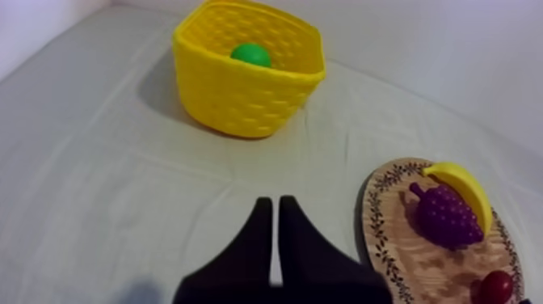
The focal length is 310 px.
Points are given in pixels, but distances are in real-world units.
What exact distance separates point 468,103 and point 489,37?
19.3 cm

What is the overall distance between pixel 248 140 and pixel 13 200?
31.6 centimetres

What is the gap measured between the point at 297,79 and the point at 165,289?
0.257 meters

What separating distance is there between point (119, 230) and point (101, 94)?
0.238 meters

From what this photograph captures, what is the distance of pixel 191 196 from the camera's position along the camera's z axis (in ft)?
1.103

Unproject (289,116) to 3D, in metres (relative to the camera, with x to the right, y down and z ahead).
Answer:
(0.024, -0.048, 0.405)

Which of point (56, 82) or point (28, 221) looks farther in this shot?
point (56, 82)

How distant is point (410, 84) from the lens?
70.9 centimetres

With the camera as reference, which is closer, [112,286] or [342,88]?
[112,286]

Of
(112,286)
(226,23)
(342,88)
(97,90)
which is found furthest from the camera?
(342,88)

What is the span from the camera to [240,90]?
34.8 centimetres

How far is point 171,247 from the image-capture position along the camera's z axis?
285mm

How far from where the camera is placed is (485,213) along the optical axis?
0.410 m

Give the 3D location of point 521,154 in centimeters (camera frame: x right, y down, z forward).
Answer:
(74.2, 0.2, 70.4)

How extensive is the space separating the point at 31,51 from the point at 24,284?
419 millimetres

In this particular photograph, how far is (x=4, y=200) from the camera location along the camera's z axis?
0.247 m

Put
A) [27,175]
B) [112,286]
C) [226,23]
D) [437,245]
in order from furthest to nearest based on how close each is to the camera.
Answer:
[226,23] → [437,245] → [27,175] → [112,286]

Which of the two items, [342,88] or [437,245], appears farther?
[342,88]

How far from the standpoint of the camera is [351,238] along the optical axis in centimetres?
35.1

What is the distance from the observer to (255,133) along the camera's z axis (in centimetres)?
40.8

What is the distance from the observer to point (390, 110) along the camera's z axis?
0.615 meters

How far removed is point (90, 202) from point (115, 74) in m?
0.252

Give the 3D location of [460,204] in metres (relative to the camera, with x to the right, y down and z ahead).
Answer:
(0.259, 0.069, 0.366)
